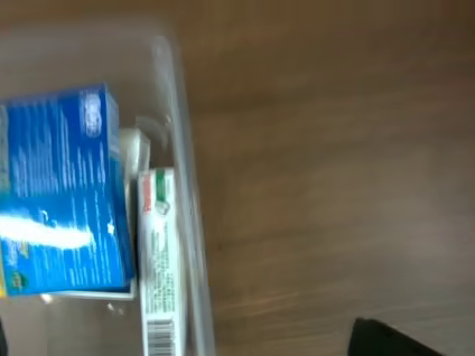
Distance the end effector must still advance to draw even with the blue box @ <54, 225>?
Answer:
approx. 103 mm
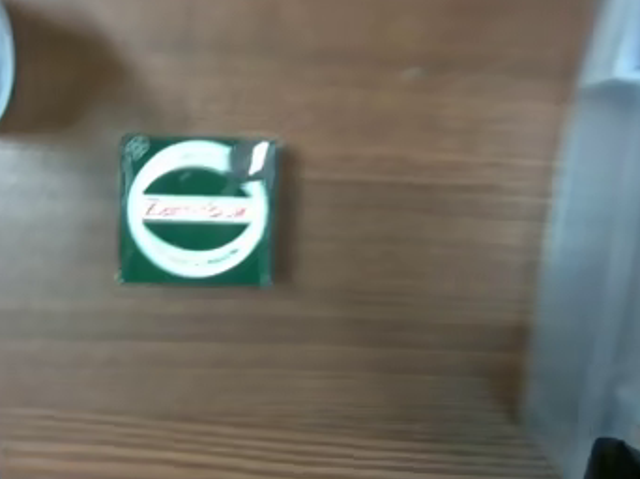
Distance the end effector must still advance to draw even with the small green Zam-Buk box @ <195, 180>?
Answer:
approx. 168 mm
